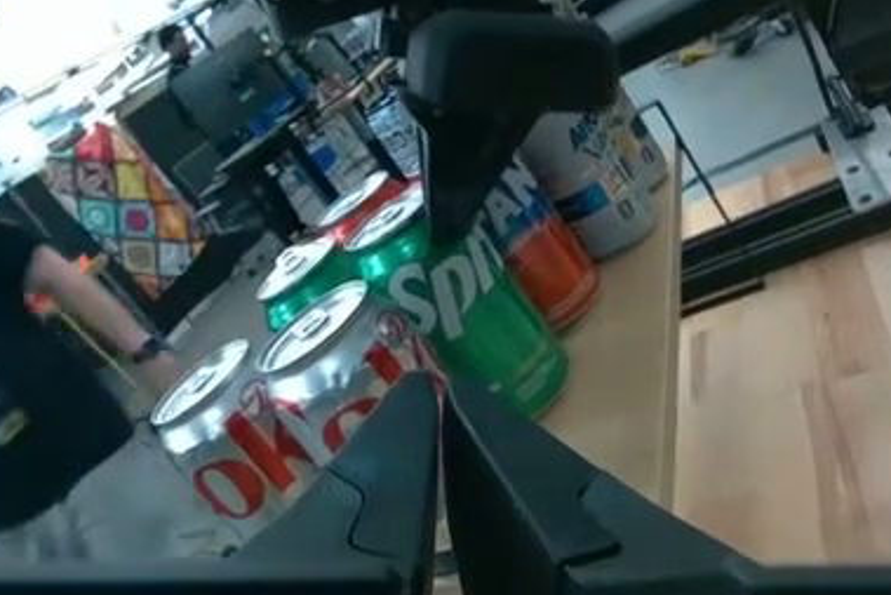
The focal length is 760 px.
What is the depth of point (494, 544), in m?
0.076
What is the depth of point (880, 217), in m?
0.562
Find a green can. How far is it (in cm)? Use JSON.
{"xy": [311, 266], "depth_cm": 38.8}
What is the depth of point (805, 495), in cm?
42.3
